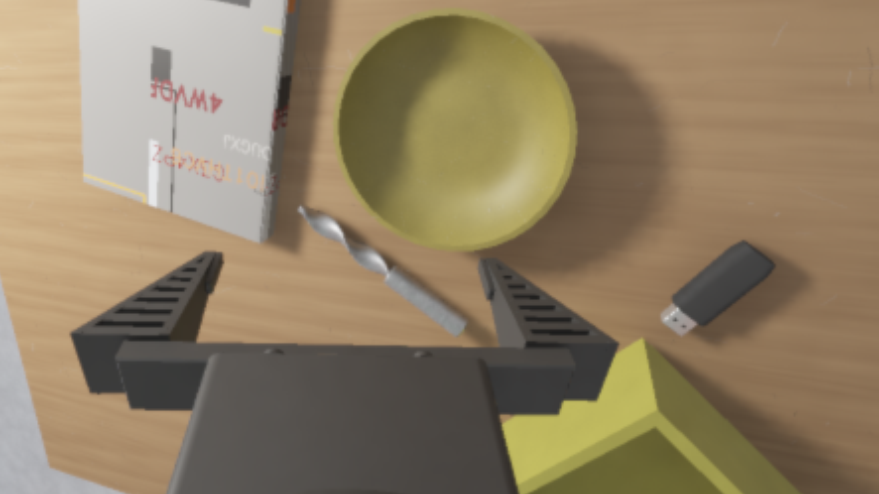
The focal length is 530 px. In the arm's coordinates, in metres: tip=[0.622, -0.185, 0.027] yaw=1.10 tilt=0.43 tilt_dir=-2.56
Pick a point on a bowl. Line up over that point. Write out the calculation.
Bowl: pixel (455, 129)
Where the gripper would land: (442, 161)
Error right in the picture ~ 0.006 m
Error up in the picture ~ 0.017 m
Picture right, in the arm's axes = (cos(yaw), sin(yaw)) = (cos(1.10), sin(1.10)) = (0.454, 0.891)
Picture up, in the arm's axes = (-sin(yaw), cos(yaw)) = (-0.891, 0.454)
Move = error right * picture right + error up * picture up = 0.006 * (0.454, 0.891) + 0.017 * (-0.891, 0.454) = (-0.012, 0.013) m
Target = tip + move = (0.622, -0.185) + (-0.012, 0.013) = (0.610, -0.172) m
Length of the move = sqrt((-0.012)**2 + 0.013**2) = 0.018 m
Lined up before moving (within 0.02 m)? 0.018 < 0.02, so yes
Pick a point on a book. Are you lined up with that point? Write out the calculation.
Book: pixel (189, 26)
Where the gripper would land: (442, 161)
Error right in the picture ~ -0.146 m
Error up in the picture ~ 0.060 m
Picture right, in the arm's axes = (cos(yaw), sin(yaw)) = (cos(1.10), sin(1.10)) = (0.454, 0.891)
Picture up, in the arm's axes = (-sin(yaw), cos(yaw)) = (-0.891, 0.454)
Move = error right * picture right + error up * picture up = -0.146 * (0.454, 0.891) + 0.060 * (-0.891, 0.454) = (-0.120, -0.103) m
Target = tip + move = (0.622, -0.185) + (-0.120, -0.103) = (0.502, -0.288) m
Length of the move = sqrt((-0.120)**2 + (-0.103)**2) = 0.158 m
Lined up (within 0.02 m)? 0.158 >= 0.02, so no
